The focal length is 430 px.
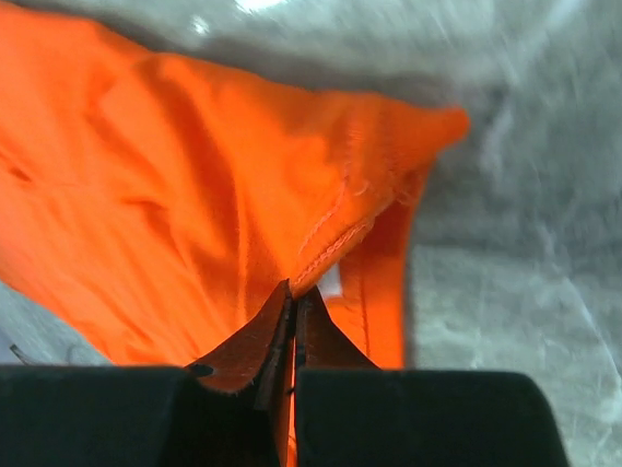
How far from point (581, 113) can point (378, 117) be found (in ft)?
0.16

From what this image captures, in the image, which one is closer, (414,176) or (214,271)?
(414,176)

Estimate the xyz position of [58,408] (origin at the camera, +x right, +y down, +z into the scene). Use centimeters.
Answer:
(-1.9, 1.3, 3.2)

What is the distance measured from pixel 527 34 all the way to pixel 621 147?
0.03 meters

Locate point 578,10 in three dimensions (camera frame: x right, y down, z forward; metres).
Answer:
(0.056, -0.047, 0.089)

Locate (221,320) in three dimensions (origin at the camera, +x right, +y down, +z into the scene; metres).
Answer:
(-0.047, 0.046, 0.226)

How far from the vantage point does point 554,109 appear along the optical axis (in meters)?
0.10

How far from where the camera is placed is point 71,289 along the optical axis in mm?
367

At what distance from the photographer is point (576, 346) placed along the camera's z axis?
0.450ft

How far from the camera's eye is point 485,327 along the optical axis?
0.15 meters

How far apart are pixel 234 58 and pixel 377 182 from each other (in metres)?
0.07

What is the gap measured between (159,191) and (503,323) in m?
0.15

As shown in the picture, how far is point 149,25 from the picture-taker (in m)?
0.15

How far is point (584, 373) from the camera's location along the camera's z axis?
14.2 cm

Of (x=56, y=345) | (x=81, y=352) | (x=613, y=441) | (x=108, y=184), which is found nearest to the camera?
(x=613, y=441)

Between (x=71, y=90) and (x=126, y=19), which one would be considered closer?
(x=126, y=19)

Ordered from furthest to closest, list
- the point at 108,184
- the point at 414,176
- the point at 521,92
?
1. the point at 108,184
2. the point at 414,176
3. the point at 521,92

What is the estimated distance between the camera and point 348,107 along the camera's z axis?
12.5 centimetres

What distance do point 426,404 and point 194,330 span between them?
26.6 cm

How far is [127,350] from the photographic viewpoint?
377 mm

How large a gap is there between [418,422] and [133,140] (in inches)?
7.23

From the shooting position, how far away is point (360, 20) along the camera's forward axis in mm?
114
